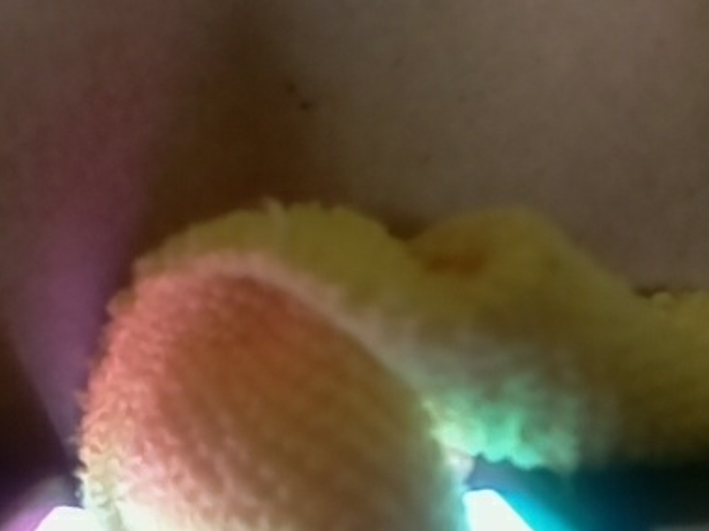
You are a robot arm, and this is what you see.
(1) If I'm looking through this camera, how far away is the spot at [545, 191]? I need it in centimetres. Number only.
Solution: 7.1
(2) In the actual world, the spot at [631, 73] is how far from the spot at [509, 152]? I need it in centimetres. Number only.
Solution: 1.7
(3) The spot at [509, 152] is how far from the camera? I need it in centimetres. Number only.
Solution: 6.8
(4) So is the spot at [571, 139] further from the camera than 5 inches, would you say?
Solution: no
